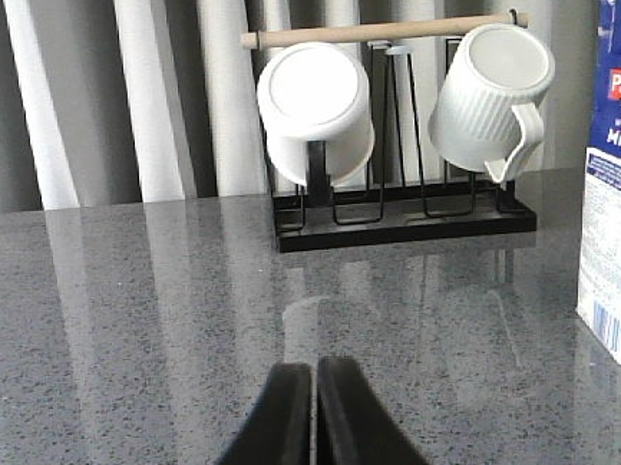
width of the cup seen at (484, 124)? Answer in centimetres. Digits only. 8.1
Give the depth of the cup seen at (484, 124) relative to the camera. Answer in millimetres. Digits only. 547
